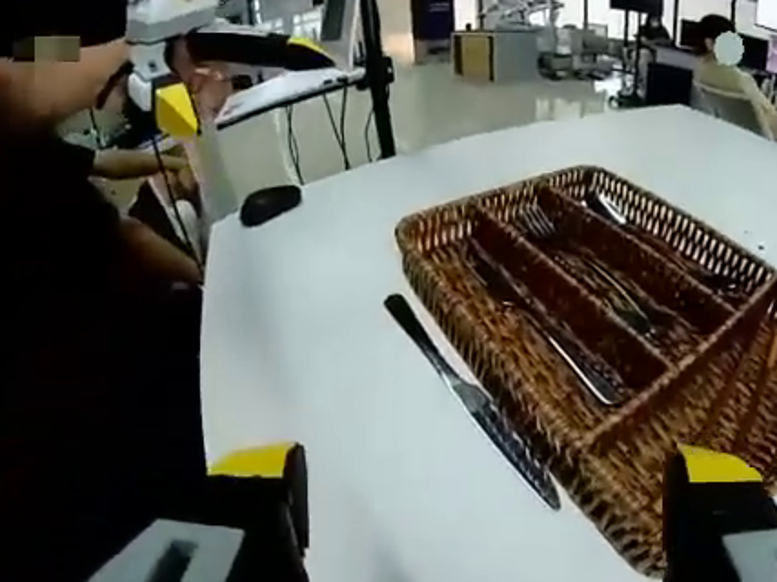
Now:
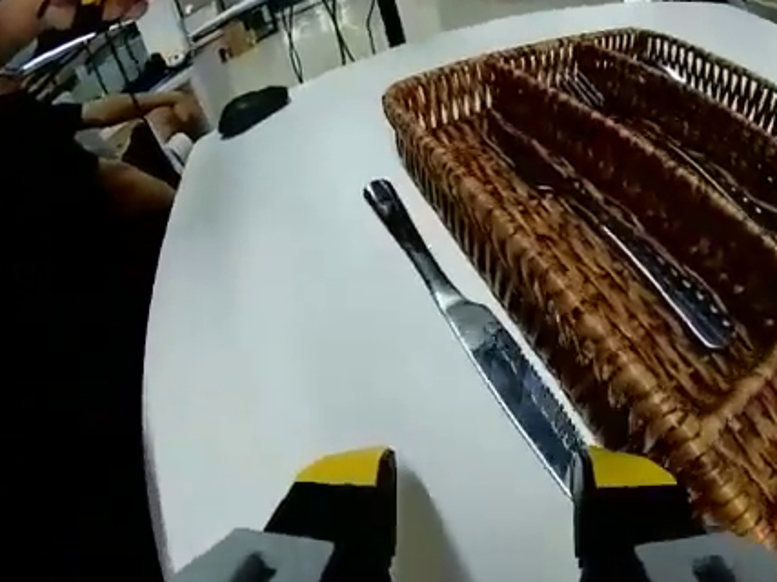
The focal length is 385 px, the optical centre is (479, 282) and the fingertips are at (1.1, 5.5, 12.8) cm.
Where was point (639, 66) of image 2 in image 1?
[580, 206]
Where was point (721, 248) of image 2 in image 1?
[615, 344]
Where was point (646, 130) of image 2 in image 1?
[582, 255]
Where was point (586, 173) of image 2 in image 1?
[536, 292]
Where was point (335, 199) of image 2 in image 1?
[354, 298]
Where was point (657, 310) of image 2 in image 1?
[575, 382]
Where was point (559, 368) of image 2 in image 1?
[512, 416]
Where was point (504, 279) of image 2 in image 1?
[481, 365]
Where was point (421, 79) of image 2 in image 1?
[422, 215]
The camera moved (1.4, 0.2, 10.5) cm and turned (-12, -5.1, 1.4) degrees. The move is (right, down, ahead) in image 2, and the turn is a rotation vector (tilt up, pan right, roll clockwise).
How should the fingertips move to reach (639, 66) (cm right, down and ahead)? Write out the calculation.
Match in image 1: (580, 206)
Lens distortion: too large to triangulate
Depth ≈ 21.9 cm
Right of the camera ≈ 11.0 cm
Down from the camera ≈ -15.0 cm
Offset = (right, down, depth) − fingertips = (11.0, -15.0, 21.9) − (1.1, 5.5, 12.8) = (9.9, -20.5, 9.1) cm
Between the fingers? no
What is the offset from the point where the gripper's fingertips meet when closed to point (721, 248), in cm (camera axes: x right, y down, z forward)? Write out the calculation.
Match in image 1: (615, 344)
Lens distortion: too large to triangulate
Depth ≈ 13.8 cm
Right of the camera ≈ 10.1 cm
Down from the camera ≈ -1.5 cm
Offset = (right, down, depth) − fingertips = (10.1, -1.5, 13.8) − (1.1, 5.5, 12.8) = (9.0, -7.0, 1.0) cm
Between the fingers? no
